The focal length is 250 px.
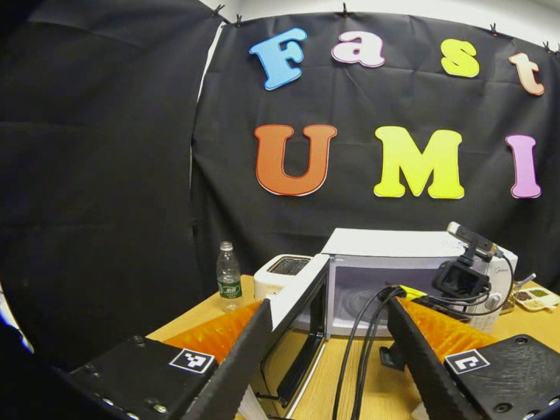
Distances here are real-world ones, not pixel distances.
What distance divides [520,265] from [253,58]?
4.716 ft

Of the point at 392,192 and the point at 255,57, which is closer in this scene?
the point at 392,192

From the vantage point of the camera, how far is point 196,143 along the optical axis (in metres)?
0.882

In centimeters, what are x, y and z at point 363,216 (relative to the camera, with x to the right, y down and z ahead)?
(27.3, 2.8, 78.1)

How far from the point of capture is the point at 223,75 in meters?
0.865

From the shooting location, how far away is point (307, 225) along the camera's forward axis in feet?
2.724

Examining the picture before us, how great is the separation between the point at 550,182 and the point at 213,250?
1361 mm

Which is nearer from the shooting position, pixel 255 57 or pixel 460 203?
pixel 460 203

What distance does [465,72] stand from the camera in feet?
2.040

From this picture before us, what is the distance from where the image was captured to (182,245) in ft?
2.858

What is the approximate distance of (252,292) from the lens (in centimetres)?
69.0

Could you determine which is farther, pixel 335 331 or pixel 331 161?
pixel 331 161

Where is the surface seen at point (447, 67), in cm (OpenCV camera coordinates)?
(61.2, -62.8, 64.2)

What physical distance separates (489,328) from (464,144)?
68.8 centimetres

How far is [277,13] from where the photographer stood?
0.827 metres

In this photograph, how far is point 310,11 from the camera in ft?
2.583

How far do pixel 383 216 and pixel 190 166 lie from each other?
0.717 m

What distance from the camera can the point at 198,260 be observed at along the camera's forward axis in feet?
3.088

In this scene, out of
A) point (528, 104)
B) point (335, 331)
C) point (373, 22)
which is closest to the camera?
point (335, 331)

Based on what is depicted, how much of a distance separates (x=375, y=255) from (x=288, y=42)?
98.0cm

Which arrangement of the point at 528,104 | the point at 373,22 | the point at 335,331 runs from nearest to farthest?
the point at 335,331 < the point at 528,104 < the point at 373,22

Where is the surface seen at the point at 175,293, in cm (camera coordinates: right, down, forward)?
(-41.2, 35.7, 83.9)

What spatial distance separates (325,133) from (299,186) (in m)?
0.224
